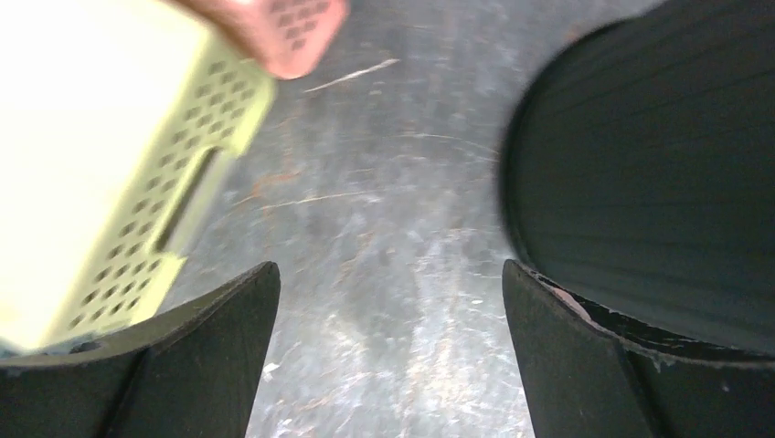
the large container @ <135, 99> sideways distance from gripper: left by 12.7 cm
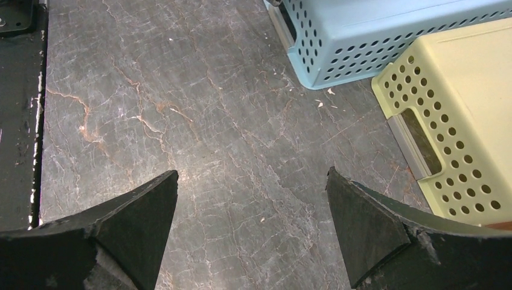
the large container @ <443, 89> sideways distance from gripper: right by 18.6 cm
